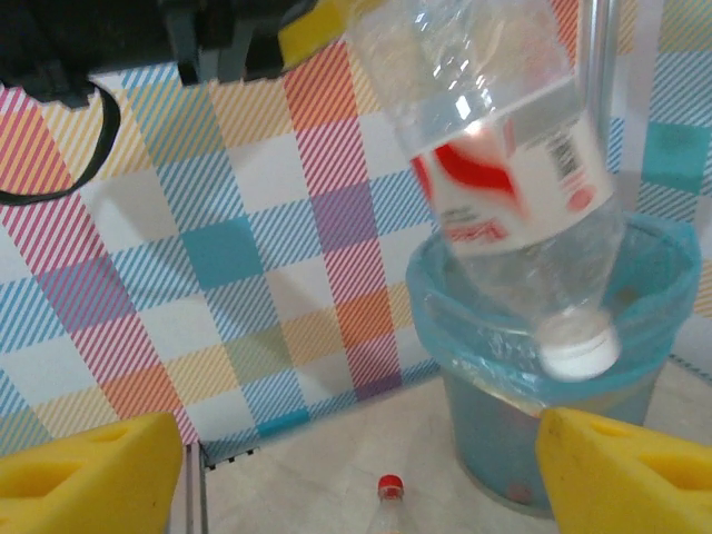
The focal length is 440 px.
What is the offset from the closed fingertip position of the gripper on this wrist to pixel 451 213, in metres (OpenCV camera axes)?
(0.038, -0.057, 0.077)

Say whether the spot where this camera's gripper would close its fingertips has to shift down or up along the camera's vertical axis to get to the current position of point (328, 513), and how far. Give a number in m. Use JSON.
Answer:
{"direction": "down", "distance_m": 0.272}

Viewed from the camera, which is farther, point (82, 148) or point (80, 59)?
point (82, 148)

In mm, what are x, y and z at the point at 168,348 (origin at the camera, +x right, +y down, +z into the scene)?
(-255, 112, 610)

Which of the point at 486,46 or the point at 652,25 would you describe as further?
the point at 652,25

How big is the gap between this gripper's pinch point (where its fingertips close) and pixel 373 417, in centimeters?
61.1

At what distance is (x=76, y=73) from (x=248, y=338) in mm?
545

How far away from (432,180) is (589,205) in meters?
0.06

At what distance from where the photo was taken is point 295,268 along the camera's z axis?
62.5 cm

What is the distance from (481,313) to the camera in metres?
0.38

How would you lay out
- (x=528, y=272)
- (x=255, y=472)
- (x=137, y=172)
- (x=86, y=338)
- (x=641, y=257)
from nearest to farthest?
(x=528, y=272)
(x=641, y=257)
(x=137, y=172)
(x=86, y=338)
(x=255, y=472)

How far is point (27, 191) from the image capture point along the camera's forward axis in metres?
0.48

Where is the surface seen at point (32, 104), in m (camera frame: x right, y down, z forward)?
(-0.331, -0.172, 0.451)

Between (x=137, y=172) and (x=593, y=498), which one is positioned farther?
(x=137, y=172)

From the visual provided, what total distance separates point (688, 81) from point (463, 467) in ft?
1.87

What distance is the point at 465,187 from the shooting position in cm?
16.0

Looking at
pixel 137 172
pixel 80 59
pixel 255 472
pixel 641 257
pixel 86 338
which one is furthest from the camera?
pixel 255 472

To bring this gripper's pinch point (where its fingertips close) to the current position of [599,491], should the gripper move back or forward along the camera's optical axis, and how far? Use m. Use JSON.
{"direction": "back", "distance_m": 0.021}

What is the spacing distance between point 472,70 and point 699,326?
0.69 m

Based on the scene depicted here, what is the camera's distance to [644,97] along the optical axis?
0.60 m

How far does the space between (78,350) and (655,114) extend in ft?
2.77

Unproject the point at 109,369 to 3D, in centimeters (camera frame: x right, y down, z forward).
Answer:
(-33.1, 13.9, 59.5)

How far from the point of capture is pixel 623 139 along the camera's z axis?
25.85 inches

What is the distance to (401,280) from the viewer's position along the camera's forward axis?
69.4cm

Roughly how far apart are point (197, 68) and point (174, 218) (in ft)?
1.41

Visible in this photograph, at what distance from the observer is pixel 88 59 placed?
0.13 metres

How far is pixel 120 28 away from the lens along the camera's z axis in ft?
0.41
